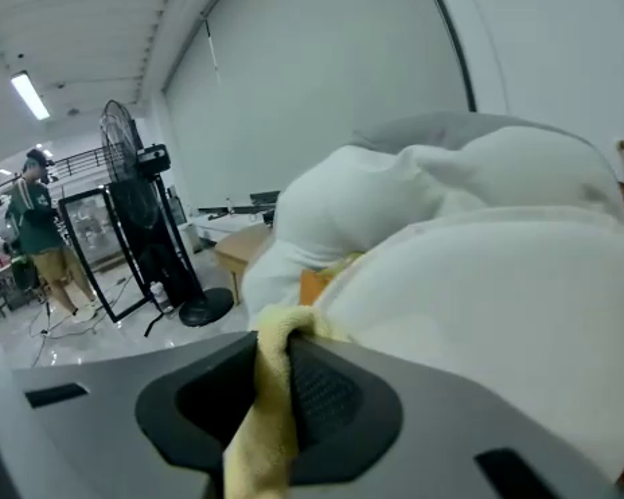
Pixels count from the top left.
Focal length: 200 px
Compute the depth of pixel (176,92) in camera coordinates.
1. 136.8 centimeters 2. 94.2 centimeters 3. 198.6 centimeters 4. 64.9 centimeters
3. 198.6 centimeters

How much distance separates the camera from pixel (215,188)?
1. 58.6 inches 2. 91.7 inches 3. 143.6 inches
2. 91.7 inches

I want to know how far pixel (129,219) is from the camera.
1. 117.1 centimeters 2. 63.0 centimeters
1. 117.1 centimeters

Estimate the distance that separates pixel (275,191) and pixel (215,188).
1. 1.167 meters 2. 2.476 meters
1. 1.167 meters

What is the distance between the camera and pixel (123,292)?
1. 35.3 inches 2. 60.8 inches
2. 60.8 inches

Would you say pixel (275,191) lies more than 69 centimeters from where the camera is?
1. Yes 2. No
1. Yes

